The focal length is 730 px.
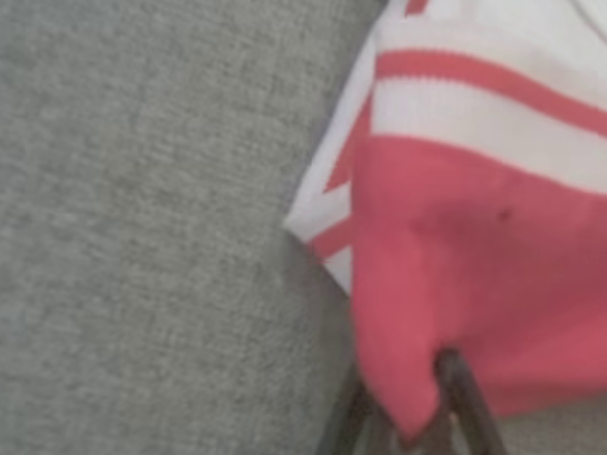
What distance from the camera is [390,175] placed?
0.09m

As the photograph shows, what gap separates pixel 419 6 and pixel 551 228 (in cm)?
4.5

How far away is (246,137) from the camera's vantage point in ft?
0.38

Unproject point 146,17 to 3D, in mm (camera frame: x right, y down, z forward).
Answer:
(-23, -31, 116)

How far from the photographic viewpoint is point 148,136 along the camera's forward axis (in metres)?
0.11

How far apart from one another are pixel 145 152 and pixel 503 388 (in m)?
0.06

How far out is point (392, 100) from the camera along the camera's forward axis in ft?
0.31

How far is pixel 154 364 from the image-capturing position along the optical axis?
0.322ft

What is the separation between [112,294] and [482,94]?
56 mm

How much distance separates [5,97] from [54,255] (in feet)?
0.07

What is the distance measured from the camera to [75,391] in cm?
9.4

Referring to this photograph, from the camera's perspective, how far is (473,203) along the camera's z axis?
0.09 meters

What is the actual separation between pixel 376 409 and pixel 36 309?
0.04m

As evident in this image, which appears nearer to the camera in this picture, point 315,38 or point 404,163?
point 404,163

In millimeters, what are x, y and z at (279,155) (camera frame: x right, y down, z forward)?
(-3, -11, 115)

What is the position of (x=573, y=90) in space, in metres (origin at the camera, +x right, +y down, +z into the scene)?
(0.040, -0.020, 0.106)

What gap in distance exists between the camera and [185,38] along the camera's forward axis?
117 mm

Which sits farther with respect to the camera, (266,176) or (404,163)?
(266,176)

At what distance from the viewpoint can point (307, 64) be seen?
123mm

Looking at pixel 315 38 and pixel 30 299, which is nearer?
pixel 30 299

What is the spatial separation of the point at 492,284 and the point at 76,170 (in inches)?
2.31
